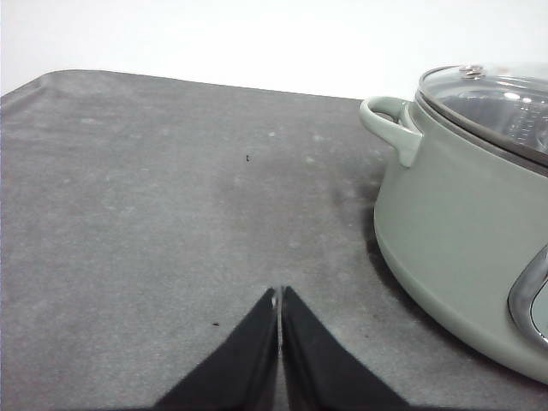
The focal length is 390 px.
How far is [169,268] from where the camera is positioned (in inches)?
11.67

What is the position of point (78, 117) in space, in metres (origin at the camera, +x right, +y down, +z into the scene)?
(-0.270, -0.114, 0.512)

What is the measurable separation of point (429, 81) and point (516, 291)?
16.5cm

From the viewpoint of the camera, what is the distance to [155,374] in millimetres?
223

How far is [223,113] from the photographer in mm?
589

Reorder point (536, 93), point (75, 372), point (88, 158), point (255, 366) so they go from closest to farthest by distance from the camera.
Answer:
point (255, 366)
point (75, 372)
point (536, 93)
point (88, 158)

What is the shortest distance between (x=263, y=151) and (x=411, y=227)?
0.268 m

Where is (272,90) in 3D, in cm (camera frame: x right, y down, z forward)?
(-2.3, -21.0, 71.3)

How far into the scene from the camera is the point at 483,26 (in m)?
0.657

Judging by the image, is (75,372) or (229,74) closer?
(75,372)

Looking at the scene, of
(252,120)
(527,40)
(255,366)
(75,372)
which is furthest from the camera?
(527,40)

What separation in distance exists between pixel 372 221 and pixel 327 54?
410 millimetres

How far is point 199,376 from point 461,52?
75.5 cm

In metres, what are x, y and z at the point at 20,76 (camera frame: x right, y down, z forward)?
(-0.466, -0.226, 0.685)

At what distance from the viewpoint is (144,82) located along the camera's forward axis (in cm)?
66.7

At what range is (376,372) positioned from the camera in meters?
0.240

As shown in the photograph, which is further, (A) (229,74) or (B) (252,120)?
(A) (229,74)

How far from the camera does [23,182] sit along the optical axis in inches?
14.59

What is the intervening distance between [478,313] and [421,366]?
5.1cm

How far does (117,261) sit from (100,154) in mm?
187

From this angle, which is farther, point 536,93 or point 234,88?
point 234,88

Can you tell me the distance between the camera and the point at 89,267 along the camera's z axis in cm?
28.8

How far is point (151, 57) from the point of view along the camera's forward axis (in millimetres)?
679
